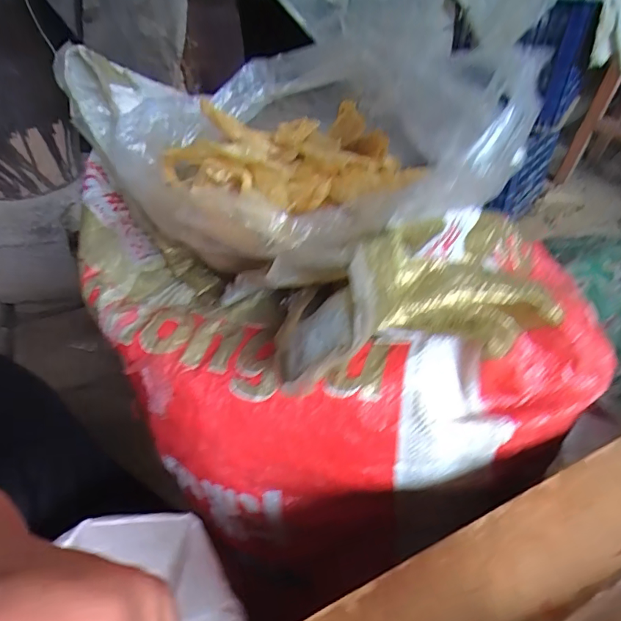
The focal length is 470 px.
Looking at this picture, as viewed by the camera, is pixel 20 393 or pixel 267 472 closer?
pixel 267 472

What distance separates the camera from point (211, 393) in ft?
0.98

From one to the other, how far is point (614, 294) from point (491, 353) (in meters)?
0.69

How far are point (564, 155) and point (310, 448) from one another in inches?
65.26

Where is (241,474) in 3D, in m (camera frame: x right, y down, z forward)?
(-0.046, 0.110, 0.315)

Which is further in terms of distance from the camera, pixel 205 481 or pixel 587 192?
pixel 587 192

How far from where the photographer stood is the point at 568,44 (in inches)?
40.79

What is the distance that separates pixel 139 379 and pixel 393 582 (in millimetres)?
211

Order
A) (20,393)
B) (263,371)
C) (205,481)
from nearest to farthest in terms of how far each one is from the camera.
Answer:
(263,371) < (205,481) < (20,393)

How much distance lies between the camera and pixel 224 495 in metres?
0.33

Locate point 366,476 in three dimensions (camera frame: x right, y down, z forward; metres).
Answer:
(0.034, 0.100, 0.284)

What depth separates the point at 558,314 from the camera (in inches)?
9.69

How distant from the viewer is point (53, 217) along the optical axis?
3.341 ft

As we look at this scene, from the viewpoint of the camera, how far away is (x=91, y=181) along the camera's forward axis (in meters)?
0.42

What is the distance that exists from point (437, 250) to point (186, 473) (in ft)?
0.79

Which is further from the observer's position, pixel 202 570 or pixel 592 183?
pixel 592 183

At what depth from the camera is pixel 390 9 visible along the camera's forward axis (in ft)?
2.20

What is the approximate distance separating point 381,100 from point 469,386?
0.23 meters

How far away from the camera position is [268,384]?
0.29m

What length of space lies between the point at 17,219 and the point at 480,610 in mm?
1132

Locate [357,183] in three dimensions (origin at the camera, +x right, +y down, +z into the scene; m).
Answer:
(0.032, -0.088, 0.326)

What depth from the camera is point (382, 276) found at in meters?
0.21

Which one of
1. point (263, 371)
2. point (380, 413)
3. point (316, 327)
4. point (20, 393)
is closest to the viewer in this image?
point (316, 327)
